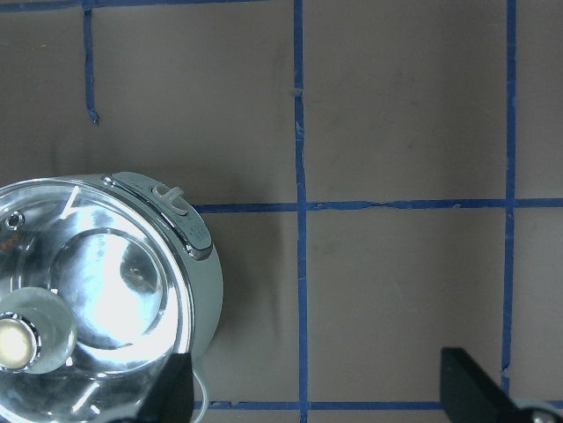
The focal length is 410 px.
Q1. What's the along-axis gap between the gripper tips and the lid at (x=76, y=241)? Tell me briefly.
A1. 27.7 cm from the fingertips.

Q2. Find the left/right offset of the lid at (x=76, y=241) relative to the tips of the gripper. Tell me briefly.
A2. Probably 23.3 cm left.

